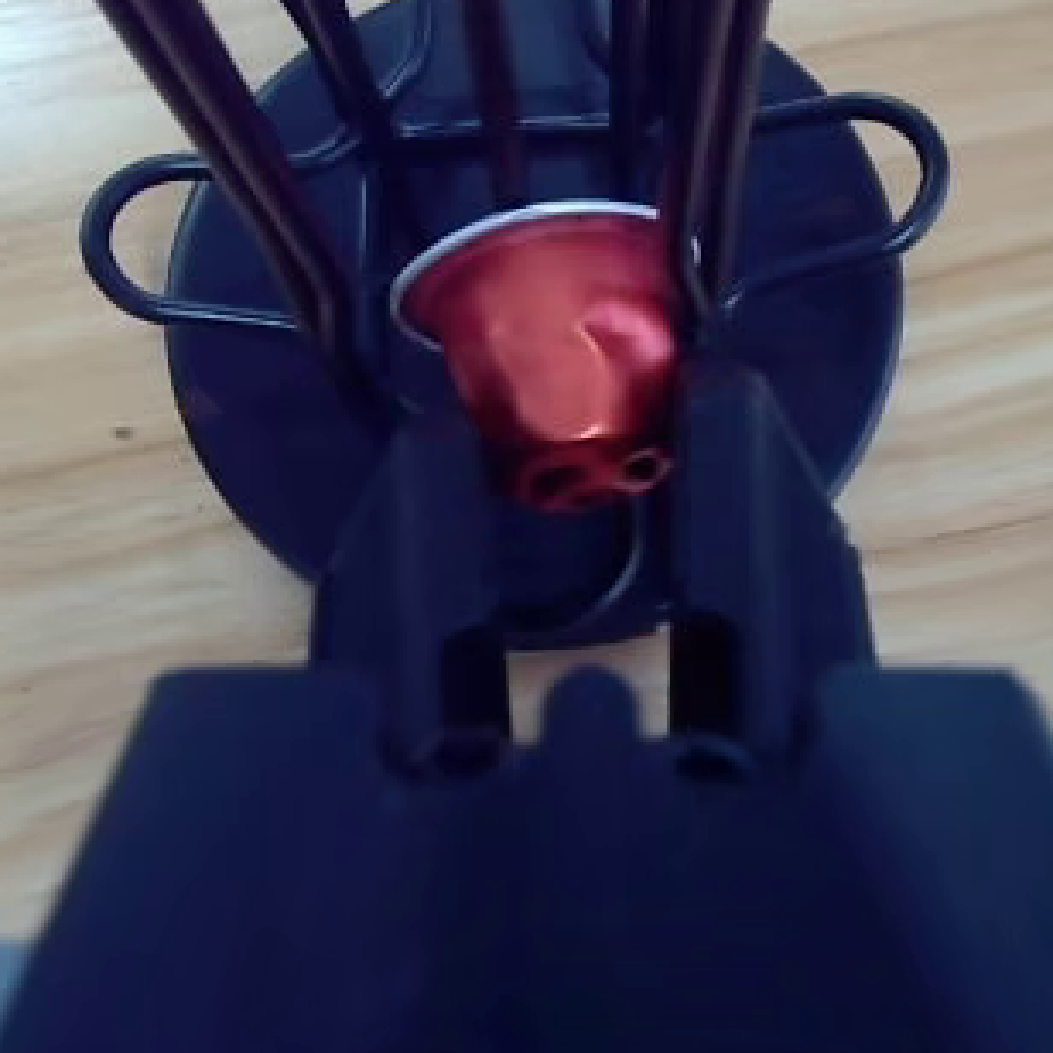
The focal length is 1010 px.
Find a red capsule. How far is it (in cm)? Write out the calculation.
Pixel: (548, 299)
Edges: (513, 214), (585, 503)
Apparent span = √((585 − 513)² + (503 − 214)²) = 298 px
Real span ≈ 3.1 cm
Depth = focal length × real span / apparent span = 1010 × 3.1 / 298 = 10.5 cm
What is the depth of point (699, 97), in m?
0.084
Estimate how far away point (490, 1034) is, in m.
0.042
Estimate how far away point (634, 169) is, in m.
0.149
